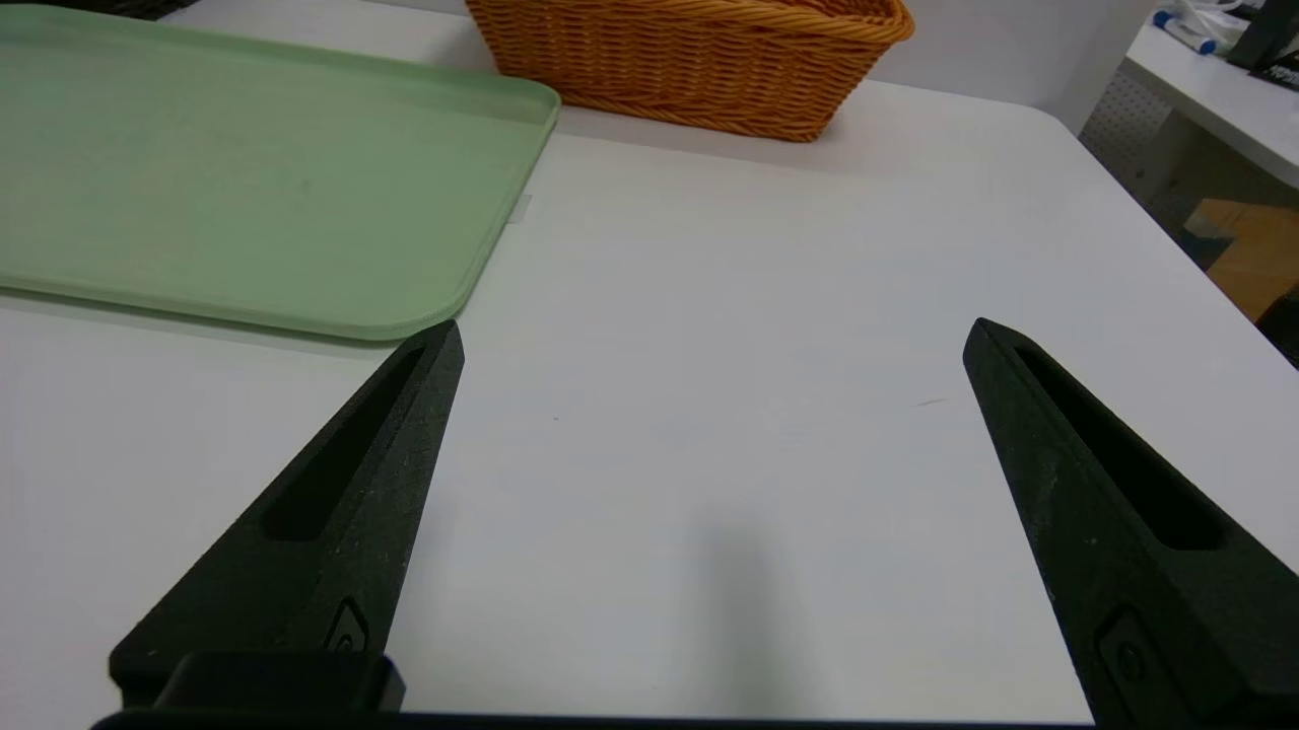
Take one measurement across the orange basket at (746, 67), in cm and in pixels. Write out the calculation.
Actual size ≈ 23.9 cm
Edges: (500, 70), (868, 70)
Size in the image = 868 - 500 = 368 px
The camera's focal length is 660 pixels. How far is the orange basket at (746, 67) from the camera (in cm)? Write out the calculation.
Distance = focal length × actual size / size in the image = 660 × 23.9 / 368 = 42.9 cm
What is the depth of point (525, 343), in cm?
27.2
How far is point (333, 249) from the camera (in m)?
0.30
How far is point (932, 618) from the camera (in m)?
0.20
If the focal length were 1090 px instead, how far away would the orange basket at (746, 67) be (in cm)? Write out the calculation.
Distance = focal length × actual size / size in the image = 1090 × 23.9 / 368 = 70.8 cm
